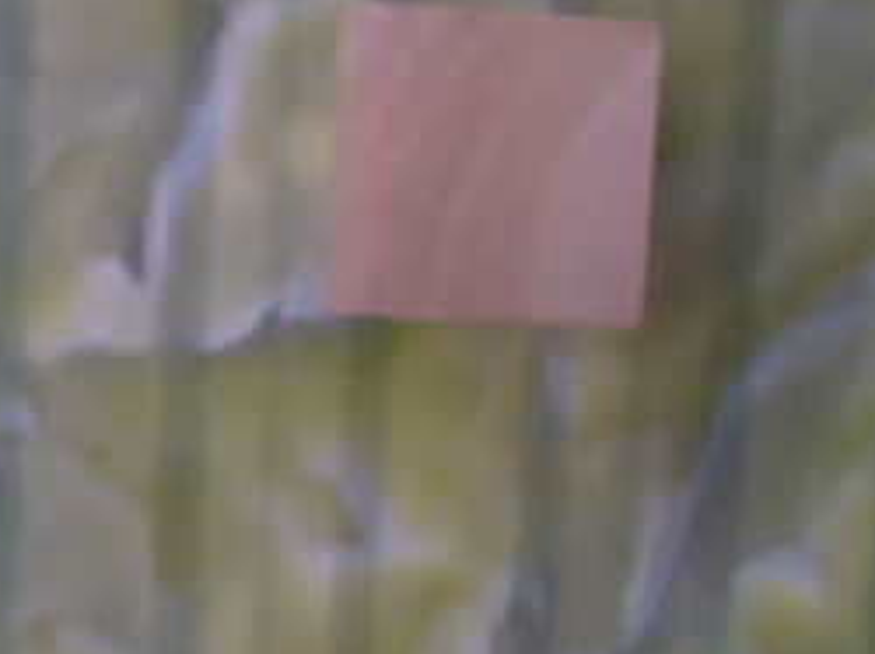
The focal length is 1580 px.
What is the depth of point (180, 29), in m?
0.336
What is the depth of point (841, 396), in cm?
34.9
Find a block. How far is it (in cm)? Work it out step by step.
Location: (498, 103)
Edge pixels: (337, 157), (652, 178)
Span in pixels = √((652 − 337)² + (178 − 157)²) = 316 px
Actual span ≈ 4.8 cm
Distance from the camera = focal length × actual span / span in pixels = 1580 × 4.8 / 316 = 24.0 cm
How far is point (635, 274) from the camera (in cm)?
24.5
